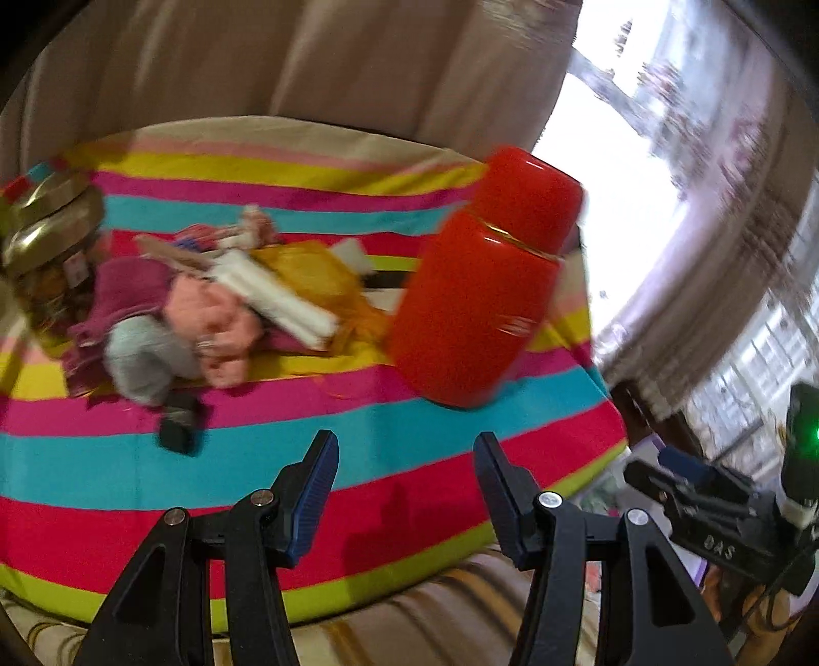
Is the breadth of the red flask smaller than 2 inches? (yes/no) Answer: No
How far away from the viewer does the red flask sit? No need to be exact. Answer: 9 inches
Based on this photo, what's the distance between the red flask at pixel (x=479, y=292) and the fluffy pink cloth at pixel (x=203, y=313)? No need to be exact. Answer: 8 inches
